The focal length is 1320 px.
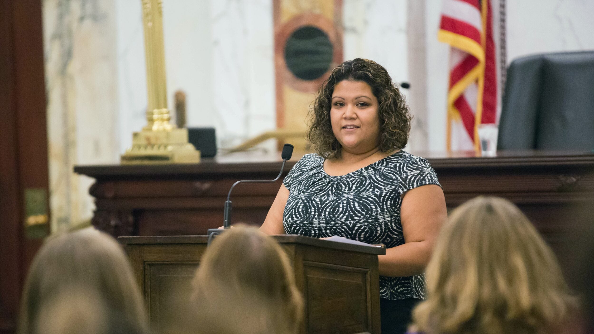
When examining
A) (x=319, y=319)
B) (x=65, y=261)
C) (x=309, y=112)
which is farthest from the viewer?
(x=309, y=112)

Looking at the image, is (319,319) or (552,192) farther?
(552,192)

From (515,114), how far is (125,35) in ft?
18.3

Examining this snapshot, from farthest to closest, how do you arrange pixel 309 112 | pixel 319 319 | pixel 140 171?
pixel 140 171, pixel 309 112, pixel 319 319

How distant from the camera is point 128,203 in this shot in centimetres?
712

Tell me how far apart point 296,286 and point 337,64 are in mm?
9287

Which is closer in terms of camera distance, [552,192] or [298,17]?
[552,192]

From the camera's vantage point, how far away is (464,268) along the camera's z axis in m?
2.46

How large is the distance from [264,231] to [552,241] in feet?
5.51

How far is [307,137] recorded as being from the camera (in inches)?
222

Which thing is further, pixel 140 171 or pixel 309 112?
pixel 140 171

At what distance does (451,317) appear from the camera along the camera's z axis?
8.15 feet

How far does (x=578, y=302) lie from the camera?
87.7 inches

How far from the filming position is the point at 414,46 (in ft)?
41.4

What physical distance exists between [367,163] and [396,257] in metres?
0.65

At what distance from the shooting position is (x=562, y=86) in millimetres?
8977

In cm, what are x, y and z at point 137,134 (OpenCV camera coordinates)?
(-92, -19, 761)

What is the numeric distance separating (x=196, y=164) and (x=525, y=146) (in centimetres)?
278

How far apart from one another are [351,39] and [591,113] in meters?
4.17

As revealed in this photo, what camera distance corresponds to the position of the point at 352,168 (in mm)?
5199

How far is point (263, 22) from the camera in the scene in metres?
12.8

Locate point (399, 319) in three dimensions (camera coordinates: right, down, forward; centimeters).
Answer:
(37, 54, 471)

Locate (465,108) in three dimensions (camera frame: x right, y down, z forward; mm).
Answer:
(1516, -528, 11922)
